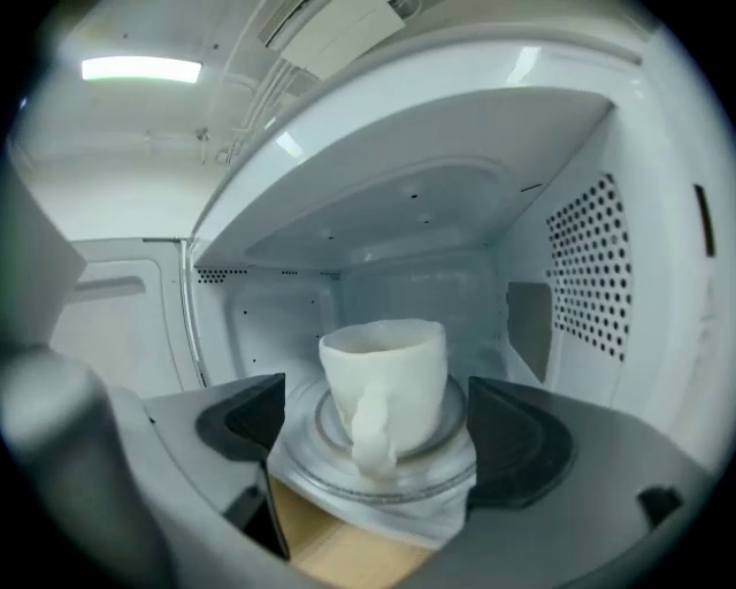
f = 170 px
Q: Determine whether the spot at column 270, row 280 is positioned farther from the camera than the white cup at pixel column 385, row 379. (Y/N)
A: Y
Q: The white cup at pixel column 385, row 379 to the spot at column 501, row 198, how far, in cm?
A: It comes to 13.1 cm.
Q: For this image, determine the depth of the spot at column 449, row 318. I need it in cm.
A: The camera is 27.2 cm from the spot at column 449, row 318.
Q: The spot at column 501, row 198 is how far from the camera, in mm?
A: Maybe 84 mm.
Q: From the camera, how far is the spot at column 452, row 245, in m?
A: It's roughly 0.233 m from the lens.
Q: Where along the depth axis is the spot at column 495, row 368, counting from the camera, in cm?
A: It's roughly 19.3 cm from the lens.
